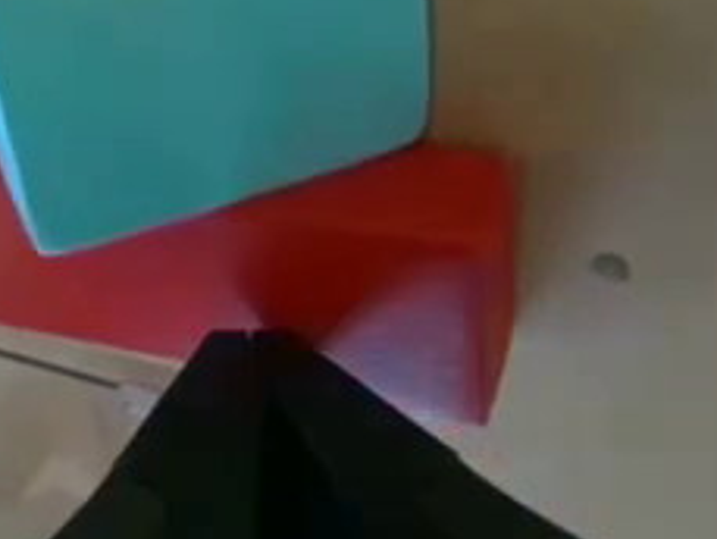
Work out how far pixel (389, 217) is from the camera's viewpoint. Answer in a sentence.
Pixel (389, 217) has a depth from the camera of 3.9 in.
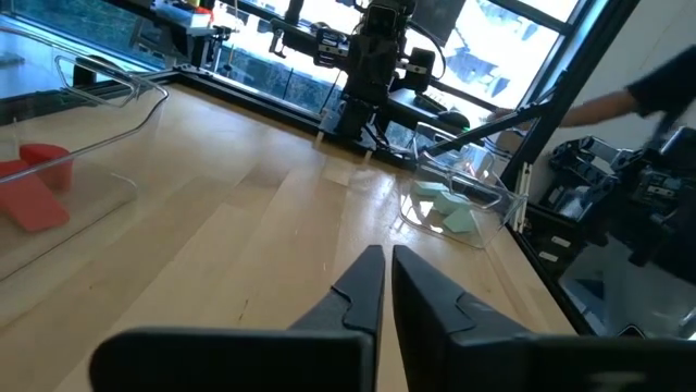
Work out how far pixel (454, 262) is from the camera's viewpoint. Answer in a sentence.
Pixel (454, 262) has a depth from the camera of 19.3 in.
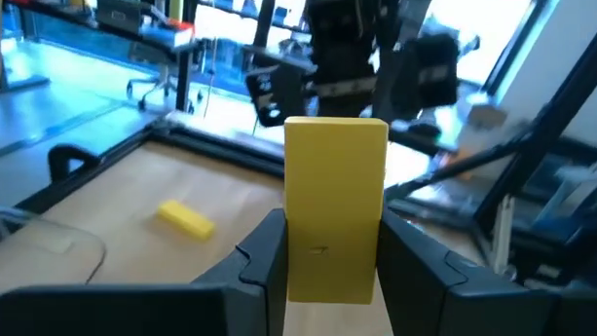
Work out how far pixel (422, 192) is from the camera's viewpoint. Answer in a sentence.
Pixel (422, 192) has a depth from the camera of 29.5 in.
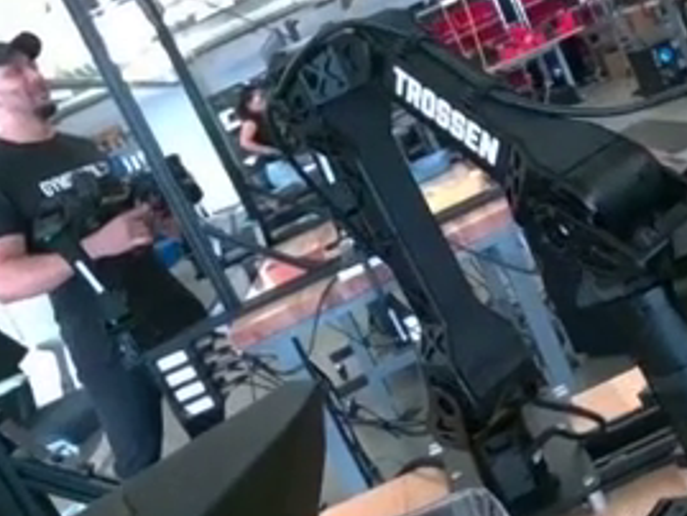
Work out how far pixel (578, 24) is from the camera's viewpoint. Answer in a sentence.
Pixel (578, 24) has a depth from the camera of 208.7 in.
